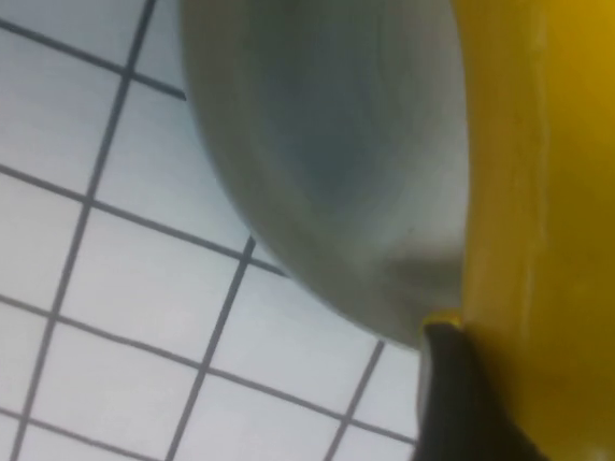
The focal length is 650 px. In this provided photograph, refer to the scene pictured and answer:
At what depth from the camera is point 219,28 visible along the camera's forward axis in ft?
0.582

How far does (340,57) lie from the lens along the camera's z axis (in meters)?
0.183

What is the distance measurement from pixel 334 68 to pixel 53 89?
3.24 inches

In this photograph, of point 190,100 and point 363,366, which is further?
point 363,366

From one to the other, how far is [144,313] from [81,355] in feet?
0.093

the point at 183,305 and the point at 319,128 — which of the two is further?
the point at 183,305

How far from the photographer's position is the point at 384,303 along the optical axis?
19.1cm

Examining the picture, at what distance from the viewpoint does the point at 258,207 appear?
0.595 feet

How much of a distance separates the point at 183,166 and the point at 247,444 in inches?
3.92

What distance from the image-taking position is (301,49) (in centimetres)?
18.3

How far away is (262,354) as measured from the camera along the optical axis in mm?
214

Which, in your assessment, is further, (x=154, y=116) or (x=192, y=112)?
(x=154, y=116)

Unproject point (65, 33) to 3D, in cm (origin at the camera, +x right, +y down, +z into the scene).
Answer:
(-6.9, -5.6, 18.9)

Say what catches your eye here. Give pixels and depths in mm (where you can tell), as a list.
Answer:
- grey plate [330, 142]: 189 mm
- held banana [556, 196]

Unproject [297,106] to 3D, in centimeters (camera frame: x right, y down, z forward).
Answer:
(-0.3, -3.5, 18.7)

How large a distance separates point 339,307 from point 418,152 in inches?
1.99

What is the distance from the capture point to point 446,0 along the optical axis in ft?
0.582

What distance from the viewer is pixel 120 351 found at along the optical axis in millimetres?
218
